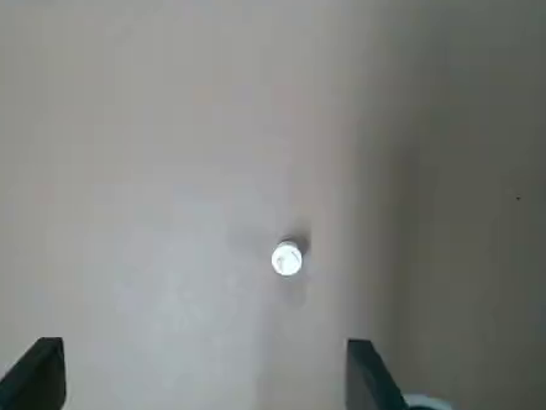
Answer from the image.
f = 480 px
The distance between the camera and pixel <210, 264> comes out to 59.0 centimetres.
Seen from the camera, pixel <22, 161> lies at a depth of 58.8 centimetres.
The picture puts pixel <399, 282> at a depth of 58.4 centimetres.
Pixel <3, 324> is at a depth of 60.4 centimetres.
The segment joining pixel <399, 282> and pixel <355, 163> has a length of 15.0 centimetres.
